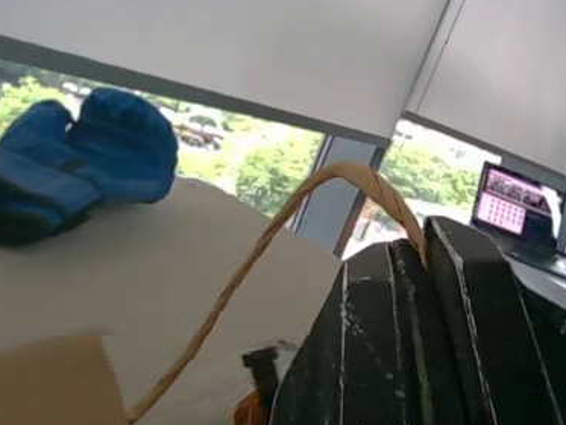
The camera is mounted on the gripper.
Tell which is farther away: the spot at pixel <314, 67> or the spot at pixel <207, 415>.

Probably the spot at pixel <314, 67>.

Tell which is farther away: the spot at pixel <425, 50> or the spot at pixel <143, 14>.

Probably the spot at pixel <425, 50>.

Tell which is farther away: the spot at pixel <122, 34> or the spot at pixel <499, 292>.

Probably the spot at pixel <122, 34>.

